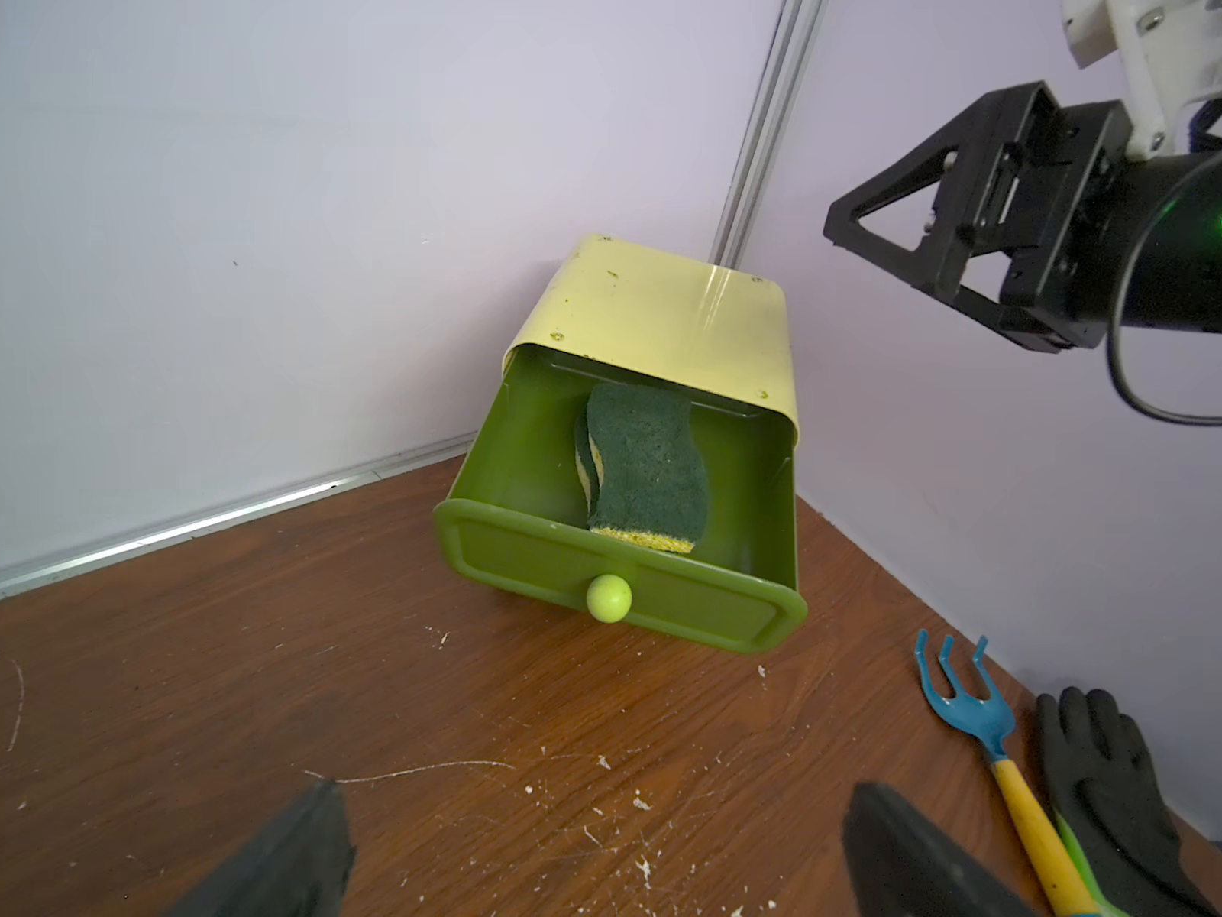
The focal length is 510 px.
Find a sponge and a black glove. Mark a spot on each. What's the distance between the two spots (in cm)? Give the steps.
Sponge: at (643, 460), depth ≈ 32.6 cm
Black glove: at (1105, 793), depth ≈ 41.9 cm
Difference across the image ≈ 46.0 cm
Depth difference = 41.9 − 32.6 = 9.3 cm
Distance = √(difference across the image² + depth difference²) = √(46.0² + 9.3²) = 46.9 cm
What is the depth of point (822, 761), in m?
0.412
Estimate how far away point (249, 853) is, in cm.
7.3
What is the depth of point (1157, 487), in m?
0.434
